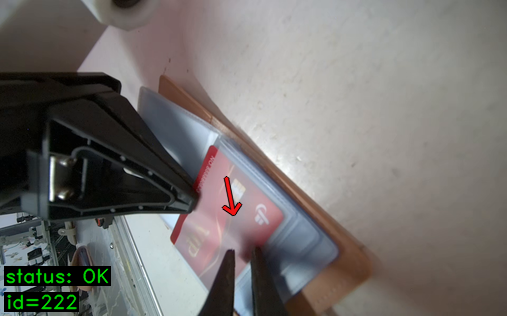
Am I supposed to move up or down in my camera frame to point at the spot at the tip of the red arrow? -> Up.
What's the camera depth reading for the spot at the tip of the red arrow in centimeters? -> About 10.0 cm.
